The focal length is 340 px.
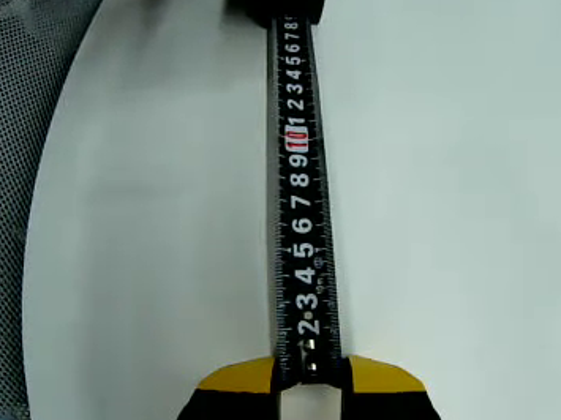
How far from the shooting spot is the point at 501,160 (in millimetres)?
143

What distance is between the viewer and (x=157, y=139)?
0.17 m

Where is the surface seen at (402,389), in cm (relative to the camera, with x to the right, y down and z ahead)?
(3.3, 5.1, 8.0)

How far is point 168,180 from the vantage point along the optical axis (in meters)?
0.16

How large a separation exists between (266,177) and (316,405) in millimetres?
103

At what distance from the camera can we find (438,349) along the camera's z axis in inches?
4.84

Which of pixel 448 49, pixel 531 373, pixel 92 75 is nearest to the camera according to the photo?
pixel 531 373

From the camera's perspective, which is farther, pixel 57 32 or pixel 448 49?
pixel 57 32

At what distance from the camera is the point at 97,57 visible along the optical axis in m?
0.20

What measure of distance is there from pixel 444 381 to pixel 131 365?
0.462 feet

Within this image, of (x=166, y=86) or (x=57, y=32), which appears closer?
(x=166, y=86)

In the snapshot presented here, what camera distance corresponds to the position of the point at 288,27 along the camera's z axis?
168 millimetres

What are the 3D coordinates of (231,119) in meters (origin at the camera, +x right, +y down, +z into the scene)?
(-0.026, -0.046, 0.167)

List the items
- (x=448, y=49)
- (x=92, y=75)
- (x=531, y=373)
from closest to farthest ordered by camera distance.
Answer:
(x=531, y=373) < (x=448, y=49) < (x=92, y=75)

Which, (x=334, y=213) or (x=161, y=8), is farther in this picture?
(x=161, y=8)

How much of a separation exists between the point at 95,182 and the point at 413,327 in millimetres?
176

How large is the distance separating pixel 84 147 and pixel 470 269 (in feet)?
0.71

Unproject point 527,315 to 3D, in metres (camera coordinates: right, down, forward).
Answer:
(0.113, 0.052, 0.120)

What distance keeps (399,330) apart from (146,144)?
155 millimetres

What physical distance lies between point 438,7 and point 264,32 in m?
0.12

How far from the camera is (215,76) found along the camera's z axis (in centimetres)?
17.8

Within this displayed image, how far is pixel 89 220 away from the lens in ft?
0.53

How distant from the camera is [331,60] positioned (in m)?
0.17
